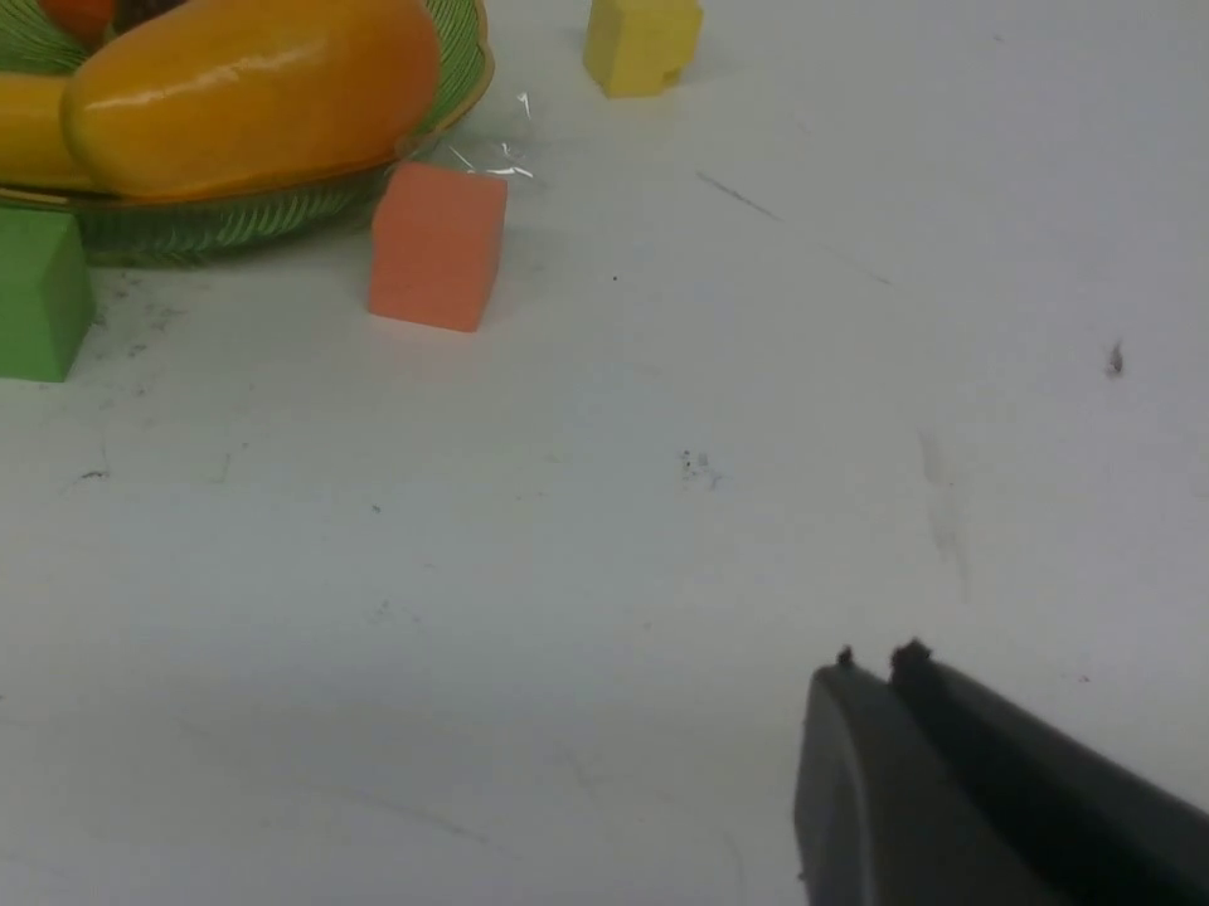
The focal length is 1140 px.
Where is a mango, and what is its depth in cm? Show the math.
Location: (252, 96)
Edge pixels: (64, 101), (432, 101)
Size in the image = 432 − 64 = 368 px
Physical size ≈ 11.2 cm
Distance from the camera = focal length × physical size / size in the image = 1140 × 11.2 / 368 = 34.7 cm
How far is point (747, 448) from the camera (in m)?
0.321
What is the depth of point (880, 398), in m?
0.340
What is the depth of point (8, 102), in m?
0.367
